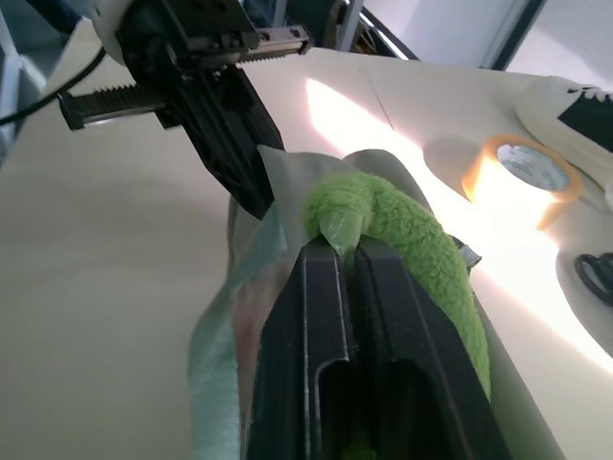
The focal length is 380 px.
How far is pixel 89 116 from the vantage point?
0.498 ft

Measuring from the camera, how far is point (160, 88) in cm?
16.6

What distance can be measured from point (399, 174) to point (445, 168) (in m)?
0.317

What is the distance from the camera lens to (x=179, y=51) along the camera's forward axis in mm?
144

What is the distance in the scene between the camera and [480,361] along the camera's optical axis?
0.087 metres

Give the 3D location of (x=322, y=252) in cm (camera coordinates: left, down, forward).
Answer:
(-0.4, 0.5, 7.8)

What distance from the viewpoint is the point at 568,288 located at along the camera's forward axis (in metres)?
0.336

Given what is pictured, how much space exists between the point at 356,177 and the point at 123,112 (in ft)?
0.368

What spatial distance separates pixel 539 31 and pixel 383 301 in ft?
3.412

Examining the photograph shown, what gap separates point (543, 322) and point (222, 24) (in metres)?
0.320

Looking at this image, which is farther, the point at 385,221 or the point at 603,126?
the point at 603,126

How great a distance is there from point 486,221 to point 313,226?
1.104 feet

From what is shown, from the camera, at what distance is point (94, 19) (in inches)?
6.21

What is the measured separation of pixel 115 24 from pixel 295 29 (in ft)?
0.261

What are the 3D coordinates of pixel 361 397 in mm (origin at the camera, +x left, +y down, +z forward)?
(-10, 27, 61)

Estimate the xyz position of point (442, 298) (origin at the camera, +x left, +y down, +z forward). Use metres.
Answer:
(-0.034, 0.017, 0.091)

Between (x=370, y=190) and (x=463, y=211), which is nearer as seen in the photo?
(x=370, y=190)

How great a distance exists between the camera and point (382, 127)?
1.508ft

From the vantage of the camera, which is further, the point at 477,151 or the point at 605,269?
the point at 477,151

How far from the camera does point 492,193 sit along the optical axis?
0.366 metres

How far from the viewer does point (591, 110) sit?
420 millimetres

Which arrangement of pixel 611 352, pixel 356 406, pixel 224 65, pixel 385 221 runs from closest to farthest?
pixel 356 406 < pixel 385 221 < pixel 224 65 < pixel 611 352

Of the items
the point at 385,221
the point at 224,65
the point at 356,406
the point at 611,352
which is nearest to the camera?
the point at 356,406
